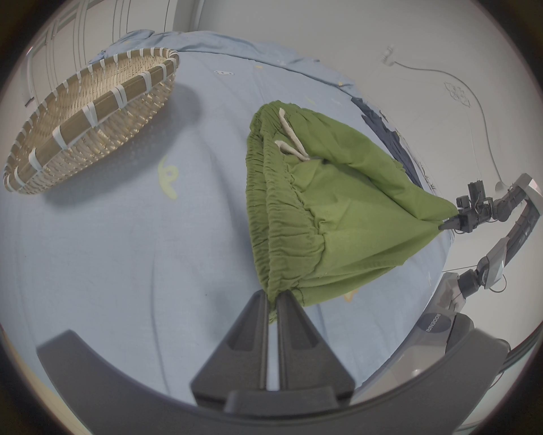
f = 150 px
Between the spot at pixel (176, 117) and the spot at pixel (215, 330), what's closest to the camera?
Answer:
the spot at pixel (215, 330)
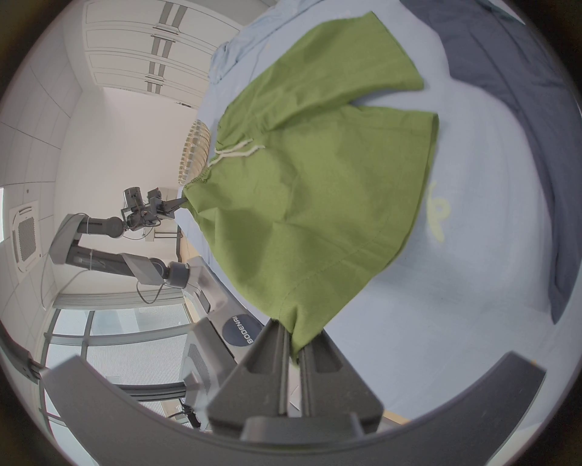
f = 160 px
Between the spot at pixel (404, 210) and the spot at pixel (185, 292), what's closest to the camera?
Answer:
the spot at pixel (404, 210)
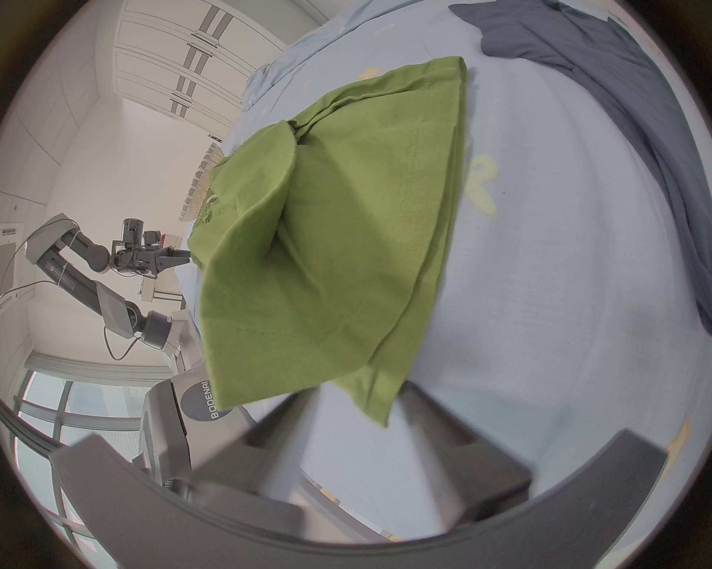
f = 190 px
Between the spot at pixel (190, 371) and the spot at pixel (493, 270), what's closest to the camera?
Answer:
the spot at pixel (493, 270)
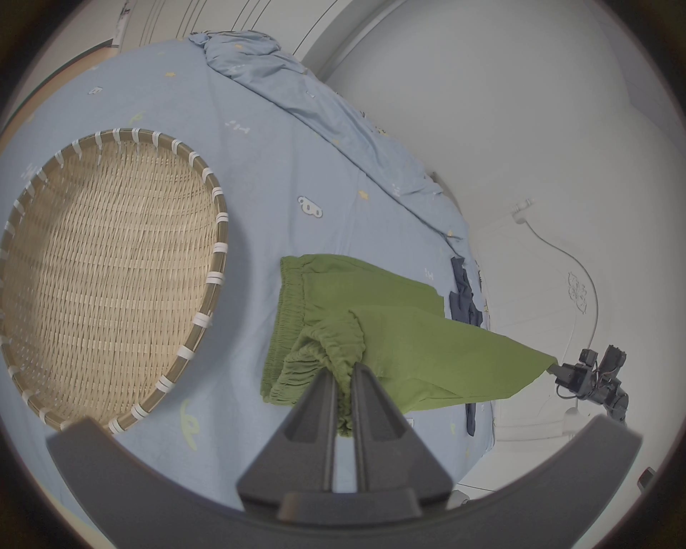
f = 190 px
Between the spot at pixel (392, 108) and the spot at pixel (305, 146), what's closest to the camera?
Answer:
the spot at pixel (305, 146)
